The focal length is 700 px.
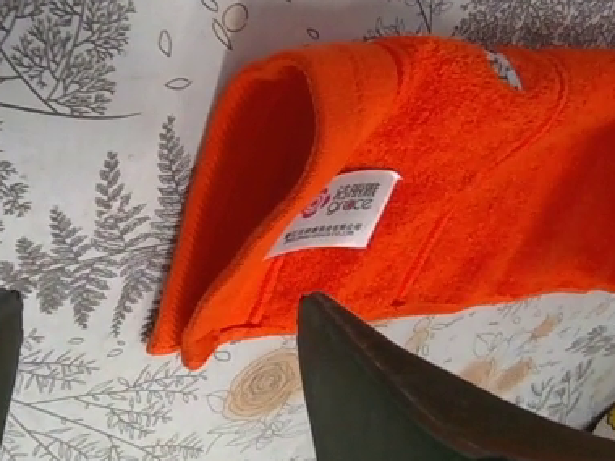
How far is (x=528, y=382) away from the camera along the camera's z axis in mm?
440

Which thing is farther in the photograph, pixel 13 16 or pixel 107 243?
pixel 107 243

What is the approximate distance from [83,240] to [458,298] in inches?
6.70

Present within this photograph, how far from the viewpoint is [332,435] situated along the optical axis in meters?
0.120

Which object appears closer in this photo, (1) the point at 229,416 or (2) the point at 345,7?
(2) the point at 345,7

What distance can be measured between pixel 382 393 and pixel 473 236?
19.4 centimetres

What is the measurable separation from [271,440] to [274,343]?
0.068 metres

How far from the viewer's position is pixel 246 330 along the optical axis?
240 millimetres

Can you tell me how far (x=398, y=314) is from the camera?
0.947ft

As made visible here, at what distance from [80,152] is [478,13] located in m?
0.129

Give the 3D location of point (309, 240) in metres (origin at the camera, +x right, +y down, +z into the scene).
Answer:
(0.000, 0.003, 0.223)

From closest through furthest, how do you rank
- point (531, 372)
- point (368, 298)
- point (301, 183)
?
point (301, 183)
point (368, 298)
point (531, 372)

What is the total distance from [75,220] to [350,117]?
0.251ft

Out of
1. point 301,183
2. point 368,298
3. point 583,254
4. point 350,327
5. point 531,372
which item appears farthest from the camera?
point 531,372

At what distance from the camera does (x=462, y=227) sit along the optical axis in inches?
10.66

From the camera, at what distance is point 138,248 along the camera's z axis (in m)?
0.199

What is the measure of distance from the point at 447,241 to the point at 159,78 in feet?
0.465

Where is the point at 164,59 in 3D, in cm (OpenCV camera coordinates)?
(-3.5, -4.2, 16.6)

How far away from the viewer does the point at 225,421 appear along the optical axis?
0.283m

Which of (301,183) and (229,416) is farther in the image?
(229,416)

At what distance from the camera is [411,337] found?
32.6cm

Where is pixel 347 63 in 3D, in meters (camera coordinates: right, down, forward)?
(0.009, -0.040, 0.170)

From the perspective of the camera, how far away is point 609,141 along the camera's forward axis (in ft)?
0.893
